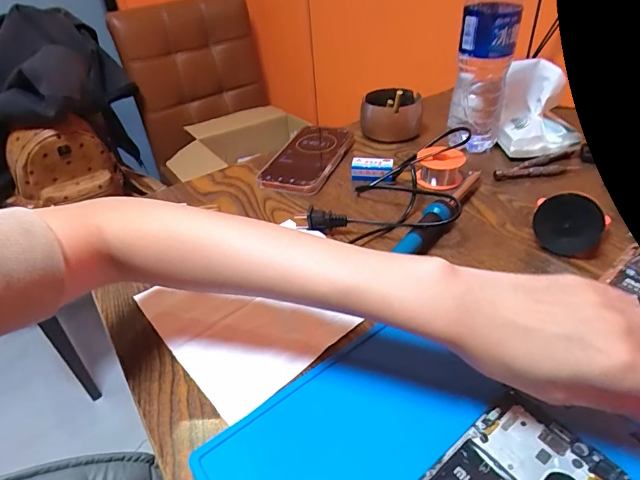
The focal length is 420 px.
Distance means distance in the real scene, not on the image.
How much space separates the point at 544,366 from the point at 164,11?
128.5cm

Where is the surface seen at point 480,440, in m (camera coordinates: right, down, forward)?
(0.094, 0.117, 0.245)

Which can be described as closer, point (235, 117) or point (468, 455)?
point (468, 455)

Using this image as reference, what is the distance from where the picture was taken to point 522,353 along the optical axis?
0.22 meters

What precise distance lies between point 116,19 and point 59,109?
0.35 m

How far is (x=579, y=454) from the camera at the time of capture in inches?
9.26

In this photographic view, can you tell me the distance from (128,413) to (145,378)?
1050 millimetres

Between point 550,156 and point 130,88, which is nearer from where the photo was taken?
point 550,156

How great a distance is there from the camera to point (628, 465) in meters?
0.23

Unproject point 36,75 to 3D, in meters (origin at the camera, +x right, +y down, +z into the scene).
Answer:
(-0.648, -0.376, 0.956)

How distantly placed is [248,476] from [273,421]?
0.03m

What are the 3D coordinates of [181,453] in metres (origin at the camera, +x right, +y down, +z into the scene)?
(-0.086, 0.132, 0.259)

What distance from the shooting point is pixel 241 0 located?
44.53 inches

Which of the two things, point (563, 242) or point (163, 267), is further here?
point (563, 242)

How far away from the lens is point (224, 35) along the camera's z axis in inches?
47.96

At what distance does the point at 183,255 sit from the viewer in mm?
259

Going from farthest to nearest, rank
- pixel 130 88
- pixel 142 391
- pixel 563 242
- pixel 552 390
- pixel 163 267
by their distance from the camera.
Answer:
pixel 130 88, pixel 563 242, pixel 142 391, pixel 163 267, pixel 552 390

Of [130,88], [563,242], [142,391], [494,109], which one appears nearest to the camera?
[142,391]

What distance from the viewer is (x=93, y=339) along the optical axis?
4.934ft

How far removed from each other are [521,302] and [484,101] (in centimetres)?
34.5

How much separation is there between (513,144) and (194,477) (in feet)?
1.58

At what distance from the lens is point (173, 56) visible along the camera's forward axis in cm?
121.4

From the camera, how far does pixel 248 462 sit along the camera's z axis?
0.833 feet
